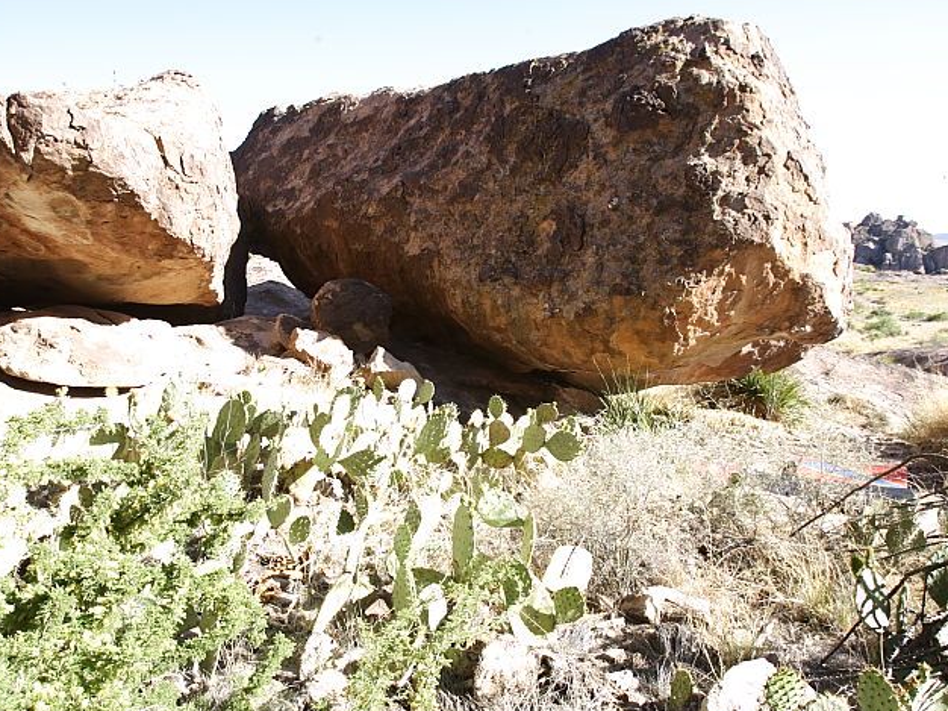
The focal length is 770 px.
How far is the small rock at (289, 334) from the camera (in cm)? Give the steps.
Endpoints: (286, 314), (286, 350)
Physical span ≈ 24.5 cm
Span in pixels = 350 - 314 = 36 px
Depth = focal length · physical span / span in pixels = 770 · 24.5 / 36 = 524.0 cm
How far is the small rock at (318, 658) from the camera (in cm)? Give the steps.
Endpoints: (322, 633), (305, 680)
Physical span ≈ 14.7 cm
Span in pixels = √((322 - 305)² + (680 - 633)²) = 50 px
Depth = focal length · physical span / span in pixels = 770 · 14.7 / 50 = 226.4 cm
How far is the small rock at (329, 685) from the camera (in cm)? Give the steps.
Endpoints: (306, 685), (347, 685)
Physical span ≈ 11.4 cm
Span in pixels = 347 - 306 = 41 px
Depth = focal length · physical span / span in pixels = 770 · 11.4 / 41 = 214.1 cm
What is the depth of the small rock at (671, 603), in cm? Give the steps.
Endpoints: (618, 606), (709, 605)
Physical span ≈ 31.6 cm
Span in pixels = √((709 - 618)² + (606 - 605)²) = 91 px
Depth = focal length · physical span / span in pixels = 770 · 31.6 / 91 = 267.4 cm
